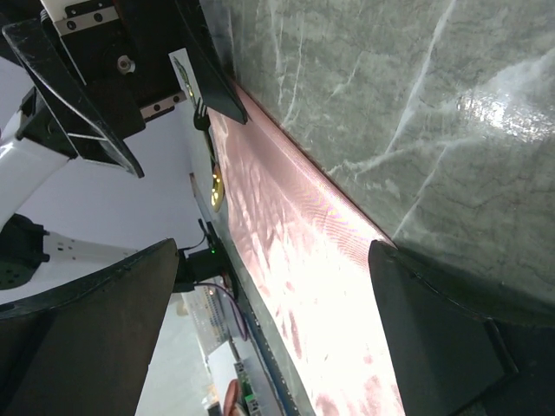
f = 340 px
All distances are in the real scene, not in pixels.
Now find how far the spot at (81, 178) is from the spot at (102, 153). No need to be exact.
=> 626 millimeters.
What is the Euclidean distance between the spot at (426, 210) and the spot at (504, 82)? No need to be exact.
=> 48 millimeters.
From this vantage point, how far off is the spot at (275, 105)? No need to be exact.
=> 219 millimeters.
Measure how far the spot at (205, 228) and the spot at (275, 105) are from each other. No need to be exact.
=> 616 millimeters.
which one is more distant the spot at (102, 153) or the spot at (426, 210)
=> The spot at (102, 153).
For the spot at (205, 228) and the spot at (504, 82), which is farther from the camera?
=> The spot at (205, 228).
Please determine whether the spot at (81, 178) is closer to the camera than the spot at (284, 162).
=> No.
